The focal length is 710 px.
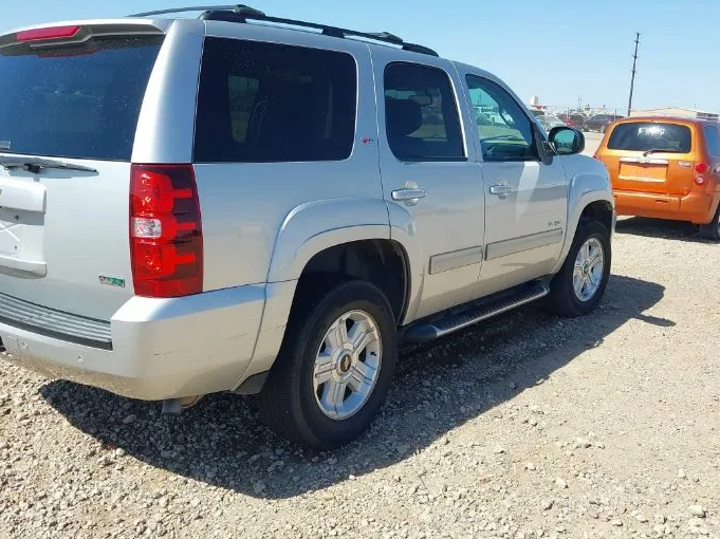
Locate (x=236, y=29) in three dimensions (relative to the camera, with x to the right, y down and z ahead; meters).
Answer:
(-0.54, -1.05, 3.06)

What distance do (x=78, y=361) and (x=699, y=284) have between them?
658 centimetres

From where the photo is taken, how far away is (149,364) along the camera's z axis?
2.71m

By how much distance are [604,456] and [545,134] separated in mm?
2489

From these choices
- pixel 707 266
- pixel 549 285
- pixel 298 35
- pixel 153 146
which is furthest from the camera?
pixel 707 266

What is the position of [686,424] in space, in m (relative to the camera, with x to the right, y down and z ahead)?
(1.82, 0.86, 4.09)

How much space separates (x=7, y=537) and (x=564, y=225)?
4.12 metres

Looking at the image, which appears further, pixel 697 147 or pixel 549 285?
pixel 697 147

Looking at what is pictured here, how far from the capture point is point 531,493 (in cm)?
332

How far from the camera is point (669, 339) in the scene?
18.4ft

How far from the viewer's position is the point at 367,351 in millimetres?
3773

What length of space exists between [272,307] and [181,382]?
488 millimetres

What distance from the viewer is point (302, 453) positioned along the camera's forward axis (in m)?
3.57

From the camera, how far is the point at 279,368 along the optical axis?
3.30 meters

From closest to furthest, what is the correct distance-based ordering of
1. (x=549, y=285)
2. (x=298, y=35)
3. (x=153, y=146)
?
(x=153, y=146), (x=298, y=35), (x=549, y=285)

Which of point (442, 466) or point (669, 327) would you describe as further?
point (669, 327)

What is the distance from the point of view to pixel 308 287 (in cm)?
341

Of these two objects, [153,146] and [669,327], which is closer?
[153,146]

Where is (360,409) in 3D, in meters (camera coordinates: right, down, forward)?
(0.00, 0.72, 3.70)

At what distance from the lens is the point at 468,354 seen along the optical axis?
16.5ft

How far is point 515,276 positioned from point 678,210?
583cm

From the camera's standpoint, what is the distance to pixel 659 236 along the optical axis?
10618mm

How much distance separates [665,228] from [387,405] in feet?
28.3
